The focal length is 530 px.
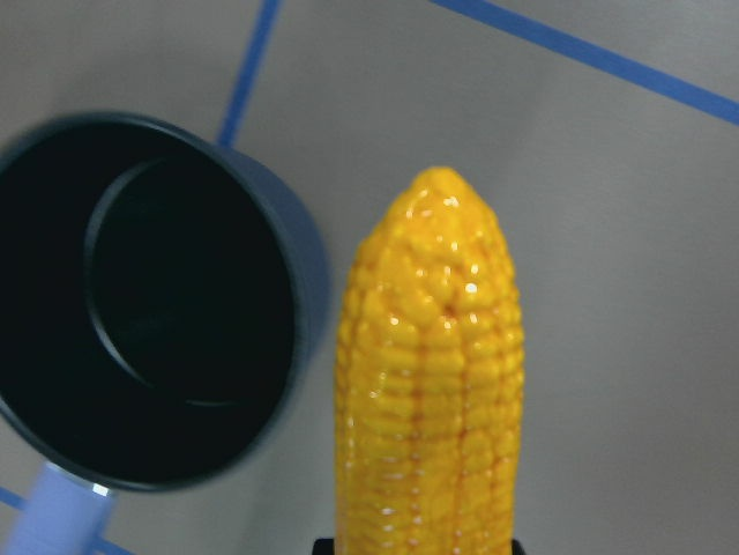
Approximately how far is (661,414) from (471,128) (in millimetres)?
192

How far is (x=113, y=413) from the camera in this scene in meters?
0.29

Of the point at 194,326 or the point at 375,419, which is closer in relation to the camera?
the point at 375,419

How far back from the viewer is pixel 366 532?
0.12m

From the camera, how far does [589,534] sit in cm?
31.5

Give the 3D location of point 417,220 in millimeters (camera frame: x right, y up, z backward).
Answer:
(11, 13, -123)

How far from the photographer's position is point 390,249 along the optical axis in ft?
0.40

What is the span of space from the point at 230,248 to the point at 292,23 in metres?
0.13

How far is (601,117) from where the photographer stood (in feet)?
0.92

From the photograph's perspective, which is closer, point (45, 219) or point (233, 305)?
point (45, 219)

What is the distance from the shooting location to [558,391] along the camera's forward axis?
12.01 inches

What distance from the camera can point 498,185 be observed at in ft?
0.96

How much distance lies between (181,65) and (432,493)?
11.08 inches

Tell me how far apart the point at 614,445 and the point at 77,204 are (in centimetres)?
33.1

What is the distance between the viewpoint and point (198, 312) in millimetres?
322

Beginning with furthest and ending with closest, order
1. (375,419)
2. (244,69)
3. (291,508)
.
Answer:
(291,508)
(244,69)
(375,419)

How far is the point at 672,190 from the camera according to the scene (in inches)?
11.04

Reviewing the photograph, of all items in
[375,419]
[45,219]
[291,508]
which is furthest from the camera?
[291,508]

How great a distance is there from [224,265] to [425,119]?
14.4 cm

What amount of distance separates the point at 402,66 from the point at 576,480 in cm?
25.7

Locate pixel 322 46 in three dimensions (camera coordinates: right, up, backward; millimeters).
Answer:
(-26, 127, -295)

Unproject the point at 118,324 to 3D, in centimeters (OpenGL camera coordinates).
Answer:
(-15.2, -2.9, -32.2)

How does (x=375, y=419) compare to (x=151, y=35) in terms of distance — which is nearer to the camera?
(x=375, y=419)
